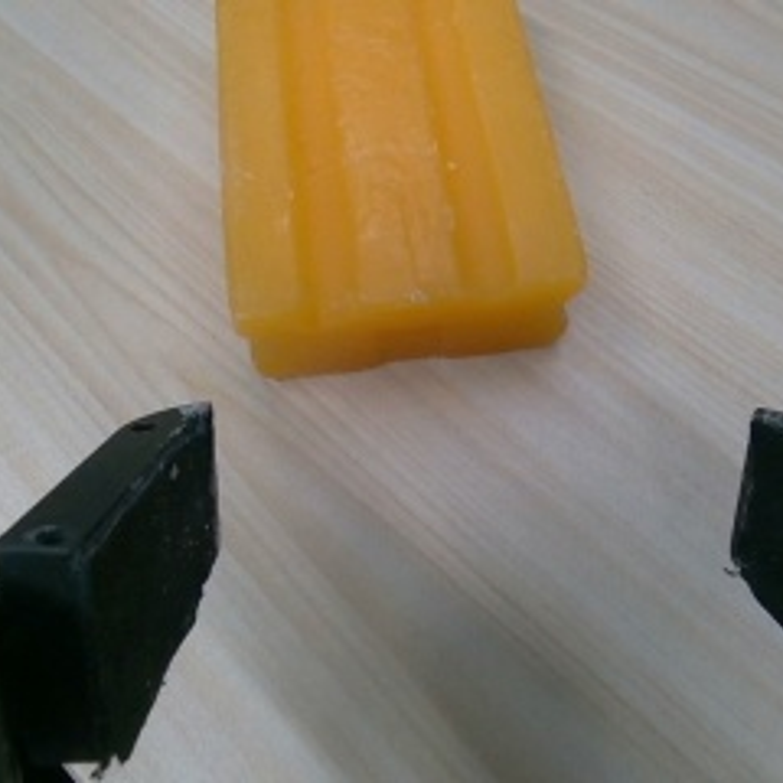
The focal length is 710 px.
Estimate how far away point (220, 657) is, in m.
0.142
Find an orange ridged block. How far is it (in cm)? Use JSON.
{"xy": [406, 252], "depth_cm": 14.3}
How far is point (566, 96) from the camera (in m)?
0.194
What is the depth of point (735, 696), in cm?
13.8
